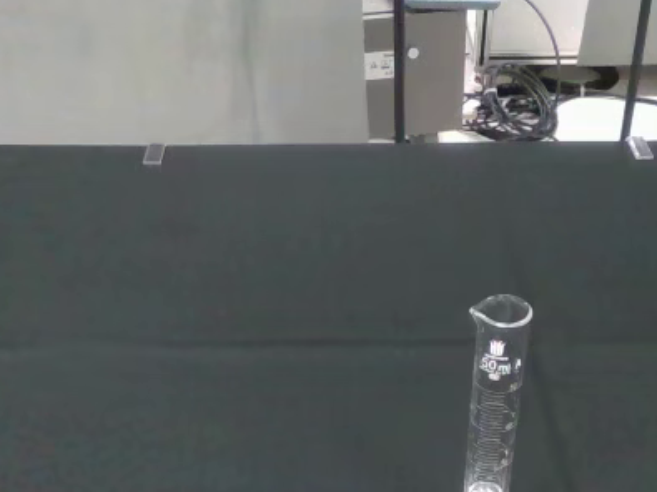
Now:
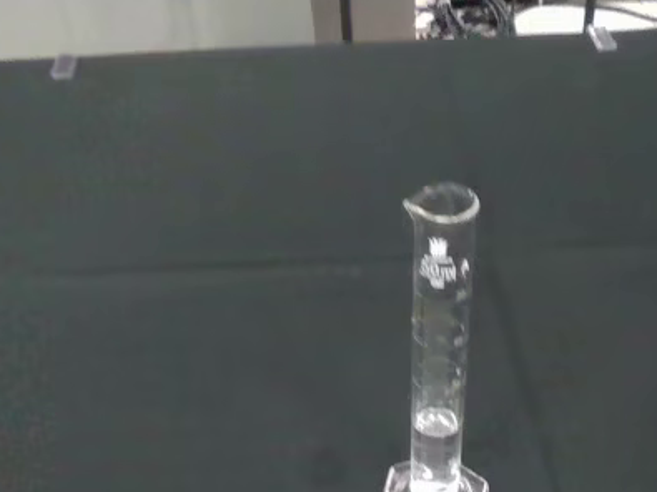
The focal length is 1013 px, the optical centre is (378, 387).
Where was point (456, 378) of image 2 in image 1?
[505, 457]
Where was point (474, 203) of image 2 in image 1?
[529, 312]
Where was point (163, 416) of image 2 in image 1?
[241, 475]
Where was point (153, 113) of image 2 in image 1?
[233, 202]
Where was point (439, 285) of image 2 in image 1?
[496, 377]
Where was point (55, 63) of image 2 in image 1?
[146, 151]
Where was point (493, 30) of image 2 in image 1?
[536, 119]
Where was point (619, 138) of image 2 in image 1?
[652, 242]
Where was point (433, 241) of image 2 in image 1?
[493, 343]
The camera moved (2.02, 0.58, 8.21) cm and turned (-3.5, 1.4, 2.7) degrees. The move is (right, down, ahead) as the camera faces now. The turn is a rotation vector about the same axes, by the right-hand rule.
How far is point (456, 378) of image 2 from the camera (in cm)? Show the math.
In image 1: (505, 457)
Lens distortion: small
Corrected for the turn = (505, 457) rotated by (3.5, -1.4, -2.7) degrees = (481, 389)
Parallax in x = 481 - 456 = 25 px
Pixels from centre = 481 - 378 = 103 px
Depth = (focal length × move right - pixels from centre × move ahead) / parallax = (1013 × 2.02 - 103 × 8.21) / 25 = (2046.26 - 845.63) / 25 = 1200.63 / 25 = 48.0 cm
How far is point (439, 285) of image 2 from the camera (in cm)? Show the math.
In image 1: (496, 377)
Lens distortion: small
Corrected for the turn = (496, 377) rotated by (3.5, -1.4, -2.7) degrees = (469, 310)
Parallax in x = 469 - 439 = 30 px
Pixels from centre = 469 - 378 = 91 px
Depth = (focal length × move right - pixels from centre × move ahead) / parallax = (1013 × 2.02 - 91 × 8.21) / 30 = (2046.26 - 747.11) / 30 = 1299.15 / 30 = 43.3 cm
